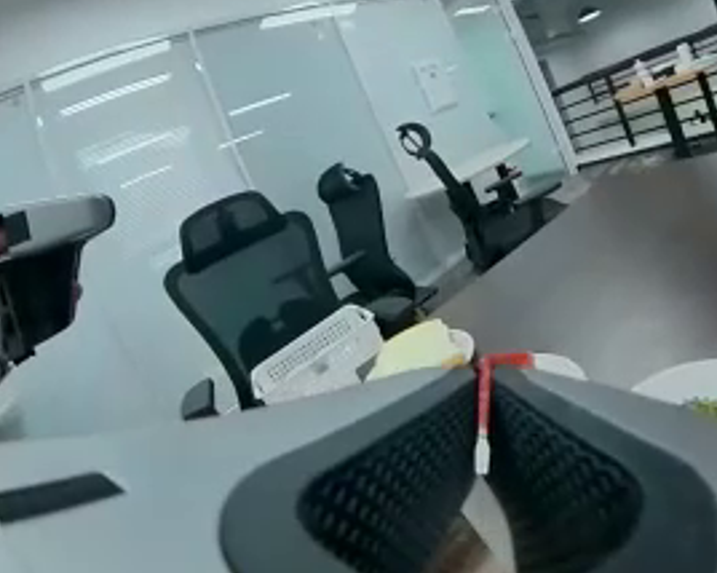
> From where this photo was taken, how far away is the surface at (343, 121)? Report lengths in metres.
2.898 metres or so.
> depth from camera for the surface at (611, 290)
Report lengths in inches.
Roughly 18.3 inches from the viewpoint.
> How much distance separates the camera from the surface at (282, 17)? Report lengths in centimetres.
It's about 266.7 centimetres away.
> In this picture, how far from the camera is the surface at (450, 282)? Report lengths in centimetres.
About 295.6 centimetres.
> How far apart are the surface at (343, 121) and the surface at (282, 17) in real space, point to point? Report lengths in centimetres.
Best guess: 93.9 centimetres.
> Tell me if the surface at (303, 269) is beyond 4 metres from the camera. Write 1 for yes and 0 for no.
0
